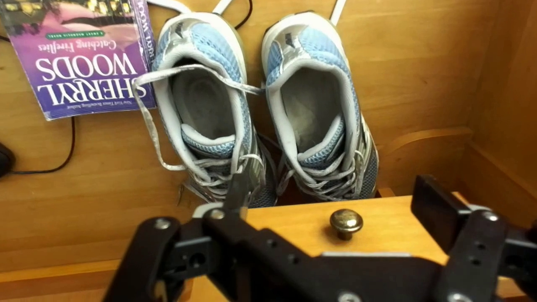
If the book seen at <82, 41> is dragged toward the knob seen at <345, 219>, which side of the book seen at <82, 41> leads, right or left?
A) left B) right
B)
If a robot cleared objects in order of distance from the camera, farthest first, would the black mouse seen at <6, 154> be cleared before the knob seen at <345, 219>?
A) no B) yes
B)
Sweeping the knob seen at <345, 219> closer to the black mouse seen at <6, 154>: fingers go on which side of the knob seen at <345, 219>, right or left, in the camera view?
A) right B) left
A)
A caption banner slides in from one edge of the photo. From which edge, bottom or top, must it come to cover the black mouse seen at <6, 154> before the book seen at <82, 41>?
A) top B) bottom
B)
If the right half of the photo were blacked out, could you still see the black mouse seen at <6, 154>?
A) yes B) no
A)
